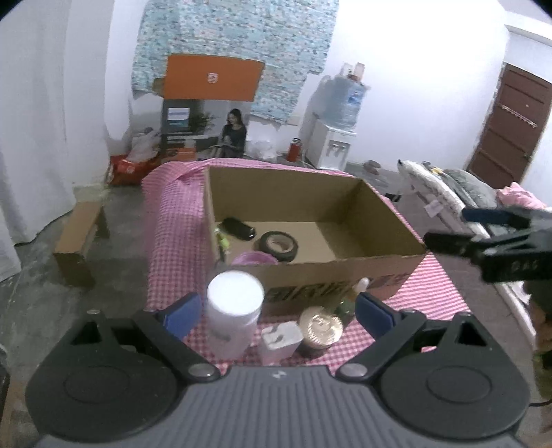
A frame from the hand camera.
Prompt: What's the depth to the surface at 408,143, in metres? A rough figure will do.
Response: 2.20 m.

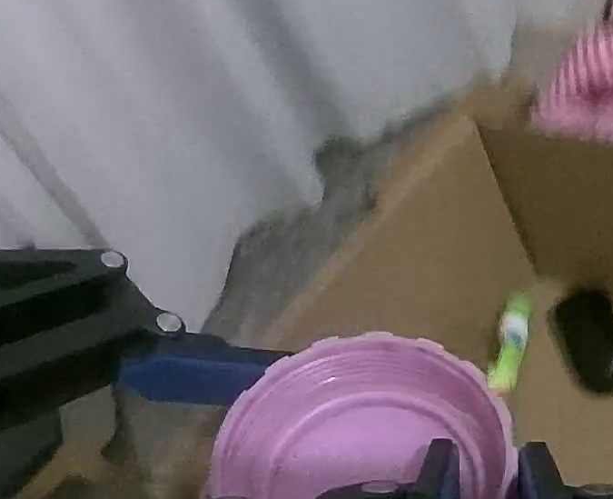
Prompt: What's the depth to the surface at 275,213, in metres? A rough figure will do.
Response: 1.40 m.

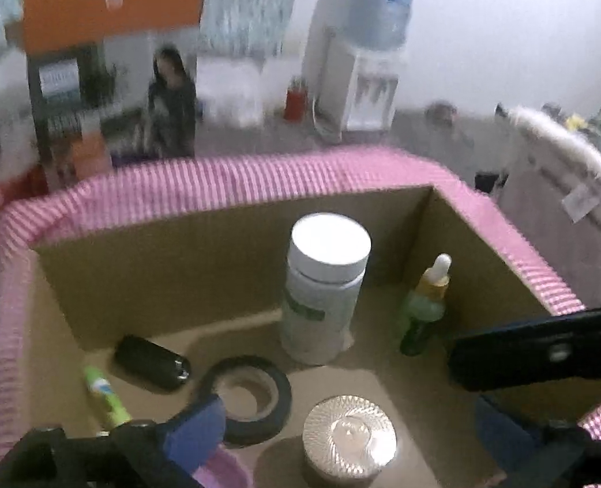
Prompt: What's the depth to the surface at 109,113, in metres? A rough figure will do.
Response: 1.00 m.

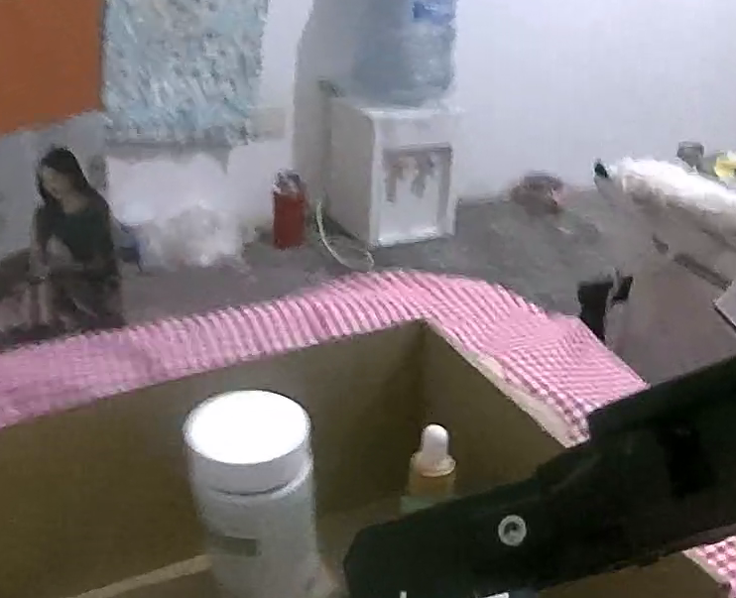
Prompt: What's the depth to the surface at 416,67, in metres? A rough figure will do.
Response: 1.74 m.

